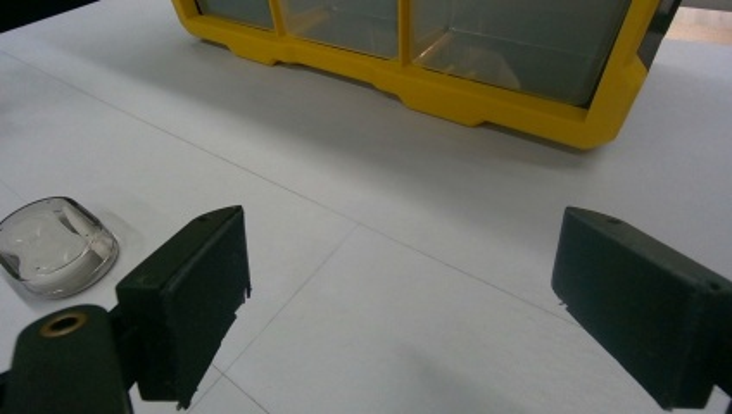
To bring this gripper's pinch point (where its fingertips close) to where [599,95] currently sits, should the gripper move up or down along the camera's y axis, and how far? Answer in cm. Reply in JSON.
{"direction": "up", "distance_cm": 6.2}

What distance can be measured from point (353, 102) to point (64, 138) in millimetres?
218

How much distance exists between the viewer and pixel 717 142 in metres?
0.218

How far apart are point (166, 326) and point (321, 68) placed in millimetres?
268

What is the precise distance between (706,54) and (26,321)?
466 millimetres

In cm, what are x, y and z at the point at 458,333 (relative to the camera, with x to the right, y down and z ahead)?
(3.8, 5.2, 15.3)

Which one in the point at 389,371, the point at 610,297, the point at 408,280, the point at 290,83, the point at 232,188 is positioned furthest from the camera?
the point at 290,83

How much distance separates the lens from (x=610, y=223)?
0.084m

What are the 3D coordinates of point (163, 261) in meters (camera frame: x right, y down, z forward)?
(-0.038, 0.010, 0.071)

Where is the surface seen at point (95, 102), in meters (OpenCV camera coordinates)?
(-0.227, -0.087, 0.314)

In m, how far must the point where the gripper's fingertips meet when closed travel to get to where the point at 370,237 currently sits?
0.080

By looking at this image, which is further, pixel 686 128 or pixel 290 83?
pixel 290 83

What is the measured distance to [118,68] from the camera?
35.8cm

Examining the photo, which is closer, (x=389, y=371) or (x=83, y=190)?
(x=389, y=371)

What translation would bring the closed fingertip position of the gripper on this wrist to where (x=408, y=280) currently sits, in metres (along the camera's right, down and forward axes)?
(0.011, 0.028, 0.060)

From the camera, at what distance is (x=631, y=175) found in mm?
206

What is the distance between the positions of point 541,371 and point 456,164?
12.1 centimetres

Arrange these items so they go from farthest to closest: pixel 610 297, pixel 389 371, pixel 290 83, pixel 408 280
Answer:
pixel 290 83 > pixel 408 280 > pixel 389 371 > pixel 610 297

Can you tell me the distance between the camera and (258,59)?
0.333 metres

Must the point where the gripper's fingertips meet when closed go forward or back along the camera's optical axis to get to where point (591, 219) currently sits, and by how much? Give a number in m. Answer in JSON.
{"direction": "back", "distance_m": 0.027}

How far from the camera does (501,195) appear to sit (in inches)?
7.99

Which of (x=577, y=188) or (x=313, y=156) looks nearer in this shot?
(x=577, y=188)

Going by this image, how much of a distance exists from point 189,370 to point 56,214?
0.596 ft

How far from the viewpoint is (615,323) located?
0.077 metres

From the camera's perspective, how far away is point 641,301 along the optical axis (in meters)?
0.071

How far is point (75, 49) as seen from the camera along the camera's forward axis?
1.296 ft

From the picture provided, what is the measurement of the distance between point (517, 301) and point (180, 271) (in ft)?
0.456
